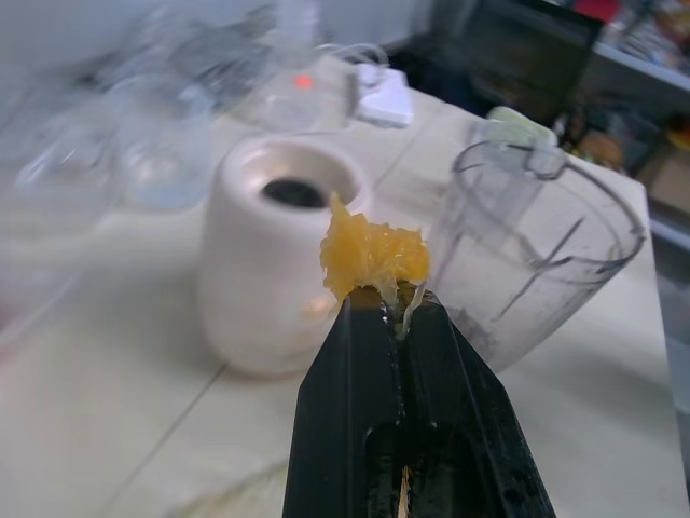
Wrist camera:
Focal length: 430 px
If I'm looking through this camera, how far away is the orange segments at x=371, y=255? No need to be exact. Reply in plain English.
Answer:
93 mm, roughly.
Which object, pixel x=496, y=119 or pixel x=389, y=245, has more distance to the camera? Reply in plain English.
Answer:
The farther one is pixel x=496, y=119.
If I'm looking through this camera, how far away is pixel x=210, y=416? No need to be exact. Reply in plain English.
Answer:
310 mm, roughly.
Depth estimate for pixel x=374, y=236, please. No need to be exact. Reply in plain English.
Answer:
Its depth is about 99 mm.
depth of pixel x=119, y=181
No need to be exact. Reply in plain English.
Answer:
Close to 425 mm.
